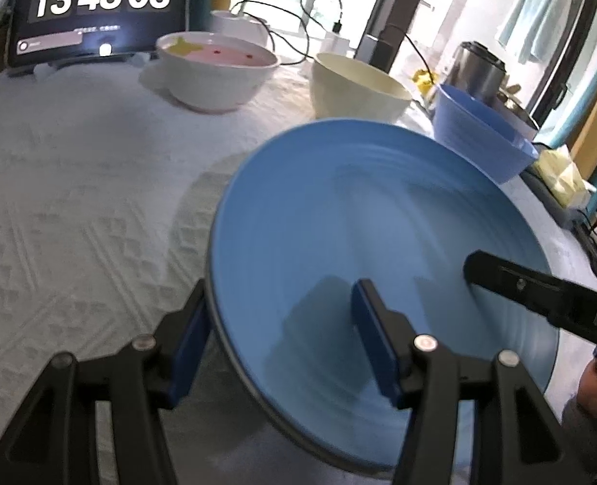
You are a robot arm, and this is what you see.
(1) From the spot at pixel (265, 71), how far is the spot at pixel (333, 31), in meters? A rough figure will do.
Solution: I get 0.23m.
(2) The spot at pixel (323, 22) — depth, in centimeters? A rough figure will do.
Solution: 165cm, roughly.
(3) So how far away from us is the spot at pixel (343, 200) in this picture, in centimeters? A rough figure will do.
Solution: Somewhere near 16cm.
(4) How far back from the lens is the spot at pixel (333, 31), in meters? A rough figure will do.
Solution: I'd estimate 0.36m.
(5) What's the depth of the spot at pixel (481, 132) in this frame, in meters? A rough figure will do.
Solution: Maybe 0.26m.
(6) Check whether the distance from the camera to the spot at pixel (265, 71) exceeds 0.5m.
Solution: No.
